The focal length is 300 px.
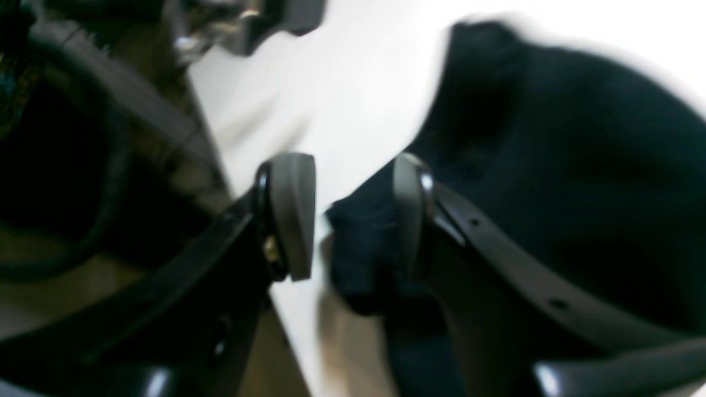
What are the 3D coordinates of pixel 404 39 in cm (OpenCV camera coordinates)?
(5.1, -16.2, 30.6)

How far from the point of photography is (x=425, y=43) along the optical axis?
11.53 inches

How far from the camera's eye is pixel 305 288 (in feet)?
0.761

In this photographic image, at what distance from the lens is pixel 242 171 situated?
31.4cm

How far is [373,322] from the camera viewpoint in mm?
200

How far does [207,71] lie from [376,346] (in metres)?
0.427

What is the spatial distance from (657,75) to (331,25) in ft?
1.018

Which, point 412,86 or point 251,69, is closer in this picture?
point 412,86

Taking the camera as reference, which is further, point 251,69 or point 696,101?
point 251,69

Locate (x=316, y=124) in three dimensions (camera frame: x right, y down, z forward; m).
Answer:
(-0.037, -0.074, 0.301)

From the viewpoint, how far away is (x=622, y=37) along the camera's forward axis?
8.70 inches

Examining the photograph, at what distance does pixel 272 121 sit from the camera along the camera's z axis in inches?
12.97

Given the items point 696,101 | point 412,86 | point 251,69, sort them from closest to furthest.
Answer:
point 696,101, point 412,86, point 251,69

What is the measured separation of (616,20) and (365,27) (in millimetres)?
224

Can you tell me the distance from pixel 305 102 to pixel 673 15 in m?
0.304

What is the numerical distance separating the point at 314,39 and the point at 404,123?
188 mm

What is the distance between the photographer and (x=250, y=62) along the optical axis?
0.398 m

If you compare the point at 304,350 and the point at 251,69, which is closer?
the point at 304,350

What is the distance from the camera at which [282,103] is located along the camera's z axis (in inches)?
13.19

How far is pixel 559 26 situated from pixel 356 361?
302 millimetres

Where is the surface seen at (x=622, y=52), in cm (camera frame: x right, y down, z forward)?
(19.5, -10.7, 21.7)

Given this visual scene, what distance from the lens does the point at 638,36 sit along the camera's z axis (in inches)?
8.54

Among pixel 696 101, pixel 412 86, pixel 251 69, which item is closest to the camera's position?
pixel 696 101
